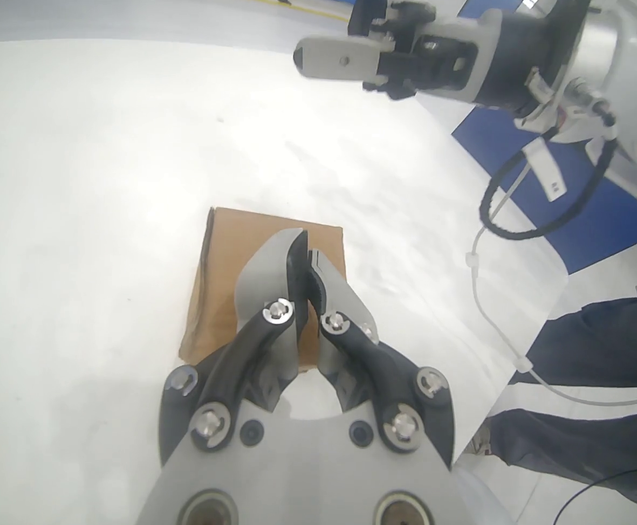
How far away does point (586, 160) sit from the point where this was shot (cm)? ~43.5 cm
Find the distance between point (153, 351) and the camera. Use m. ~0.168 m
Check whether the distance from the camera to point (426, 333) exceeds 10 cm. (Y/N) Y
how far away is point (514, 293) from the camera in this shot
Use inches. ~14.0 in
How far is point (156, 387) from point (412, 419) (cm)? ~16.4 cm
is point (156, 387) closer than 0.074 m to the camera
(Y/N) N
